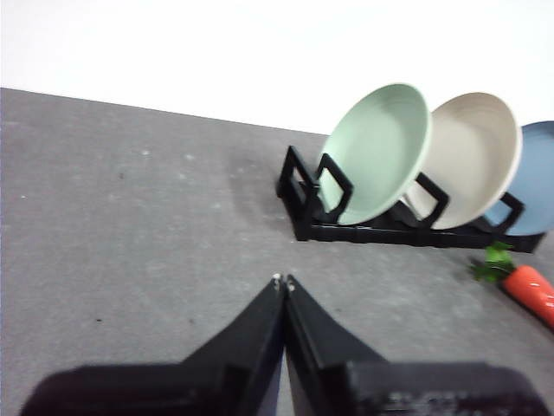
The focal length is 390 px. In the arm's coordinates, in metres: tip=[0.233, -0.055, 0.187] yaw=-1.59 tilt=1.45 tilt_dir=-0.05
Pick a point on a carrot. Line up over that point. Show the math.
Carrot: at (533, 291)
Going straight down, the gripper lands: below the image
Error right in the image ≈ 0.339 m
Error up in the image ≈ 0.260 m
Image right, in the arm's axes = (cos(yaw), sin(yaw)) = (cos(-1.59), sin(-1.59)) = (-0.019, -1.000)
Image up, in the arm's axes = (-sin(yaw), cos(yaw)) = (1.000, -0.019)
Move = error right × image right + error up × image up = 0.339 × (-0.019, -1.000) + 0.260 × (1.000, -0.019) = (0.254, -0.344) m
New position = tip + move = (0.233, -0.055) + (0.254, -0.344) = (0.487, -0.399) m
Distance to move = √(0.254² + (-0.344)²) = 0.428 m
Already lined up (within 0.02 m)? 0.428 ≥ 0.02, so no
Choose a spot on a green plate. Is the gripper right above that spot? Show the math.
Green plate: at (376, 152)
Going straight down, the gripper lands: below the image
Error right in the image ≈ 0.149 m
Error up in the image ≈ 0.406 m
Image right, in the arm's axes = (cos(yaw), sin(yaw)) = (cos(-1.59), sin(-1.59)) = (-0.019, -1.000)
Image up, in the arm's axes = (-sin(yaw), cos(yaw)) = (1.000, -0.019)
Move = error right × image right + error up × image up = 0.149 × (-0.019, -1.000) + 0.406 × (1.000, -0.019) = (0.403, -0.157) m
New position = tip + move = (0.233, -0.055) + (0.403, -0.157) = (0.636, -0.212) m
Distance to move = √(0.403² + (-0.157)²) = 0.433 m
Lined up (within 0.02 m)? 0.433 ≥ 0.02, so no
